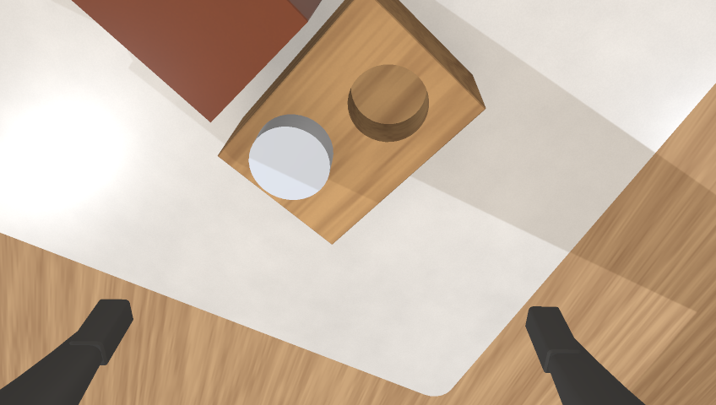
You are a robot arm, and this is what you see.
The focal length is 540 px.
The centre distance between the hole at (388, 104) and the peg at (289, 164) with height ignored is 49 millimetres.
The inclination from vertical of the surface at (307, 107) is 90°.
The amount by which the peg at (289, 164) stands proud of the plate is 14 millimetres.
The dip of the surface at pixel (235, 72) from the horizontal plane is 0°.
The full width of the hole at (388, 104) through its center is 36 millimetres.
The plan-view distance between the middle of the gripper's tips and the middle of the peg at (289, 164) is 33 millimetres.
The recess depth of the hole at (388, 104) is 21 millimetres.
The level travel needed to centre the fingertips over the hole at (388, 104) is 16 millimetres.
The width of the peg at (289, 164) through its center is 36 millimetres.
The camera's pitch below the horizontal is 59°.
